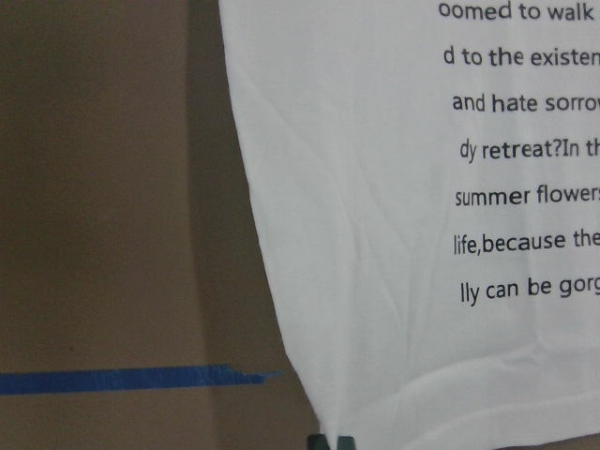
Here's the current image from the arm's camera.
What distance separates the spot at column 412, row 394 from the camera, in cm? Answer in JSON.

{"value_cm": 20.8}

Say the depth of the spot at column 431, row 119. Report lengths in cm. Answer in JSON.

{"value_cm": 21.2}

please estimate depth for the spot at column 66, row 228
Report lengths in cm. Answer in JSON.

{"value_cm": 19.8}

Distance of the spot at column 197, row 95 from the lens, in cm? Answer in JSON.

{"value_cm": 20.3}

I need to know if the spot at column 212, row 317 is closer than 30 cm to the camera. Answer in JSON.

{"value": true}

What is the Euclidean distance between the spot at column 431, row 119 and the spot at column 66, row 228, in cm? Answer in JSON.

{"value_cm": 17.9}

Check: the spot at column 80, row 80 nearer than 30 cm to camera? Answer in JSON.

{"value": true}

